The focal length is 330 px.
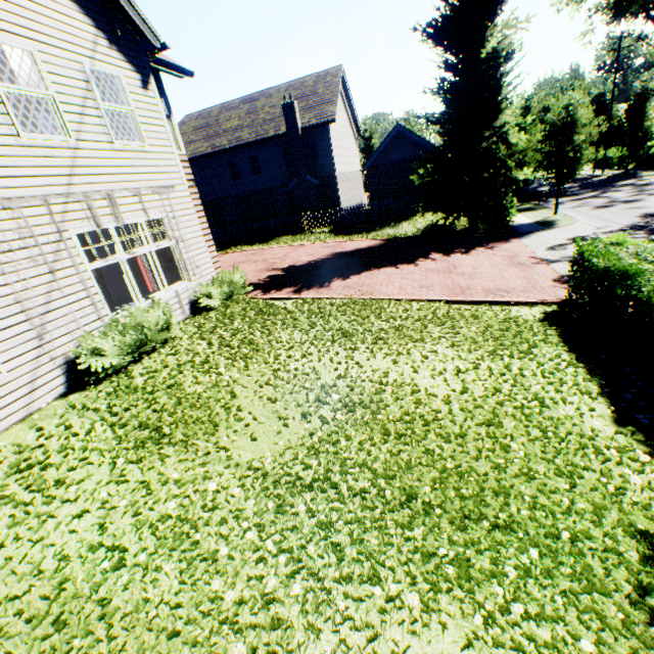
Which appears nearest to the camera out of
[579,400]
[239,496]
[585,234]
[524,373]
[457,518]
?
[457,518]

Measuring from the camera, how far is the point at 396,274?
12.7m

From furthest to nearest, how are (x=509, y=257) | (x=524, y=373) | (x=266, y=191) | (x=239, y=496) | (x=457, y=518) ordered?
(x=266, y=191)
(x=509, y=257)
(x=524, y=373)
(x=239, y=496)
(x=457, y=518)

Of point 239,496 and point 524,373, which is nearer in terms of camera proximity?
point 239,496

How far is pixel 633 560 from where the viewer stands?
319 centimetres

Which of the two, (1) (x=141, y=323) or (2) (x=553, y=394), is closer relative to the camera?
(2) (x=553, y=394)

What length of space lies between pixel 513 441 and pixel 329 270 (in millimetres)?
10535

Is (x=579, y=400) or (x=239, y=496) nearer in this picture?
(x=239, y=496)

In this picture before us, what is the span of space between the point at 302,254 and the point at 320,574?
51.3ft

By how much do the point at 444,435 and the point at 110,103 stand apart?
33.8 ft

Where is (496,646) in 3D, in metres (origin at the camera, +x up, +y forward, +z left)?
(-2.64, 2.70, -1.40)

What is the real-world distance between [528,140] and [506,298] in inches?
466

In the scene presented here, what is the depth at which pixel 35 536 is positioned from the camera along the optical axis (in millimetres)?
3713

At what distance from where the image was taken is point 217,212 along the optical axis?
29266mm

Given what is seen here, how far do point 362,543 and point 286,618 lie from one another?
3.20 ft

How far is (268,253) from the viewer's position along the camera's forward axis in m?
19.3

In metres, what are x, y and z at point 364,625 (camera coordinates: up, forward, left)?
(-2.61, 2.86, -0.33)

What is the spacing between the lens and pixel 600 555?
3.27 meters

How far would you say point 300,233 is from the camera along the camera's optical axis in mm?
24406

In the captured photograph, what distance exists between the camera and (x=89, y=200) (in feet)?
22.9

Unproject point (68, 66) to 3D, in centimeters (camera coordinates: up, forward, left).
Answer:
(535, 673, 531)

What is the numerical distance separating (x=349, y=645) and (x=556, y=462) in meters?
3.40

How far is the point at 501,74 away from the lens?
15164mm
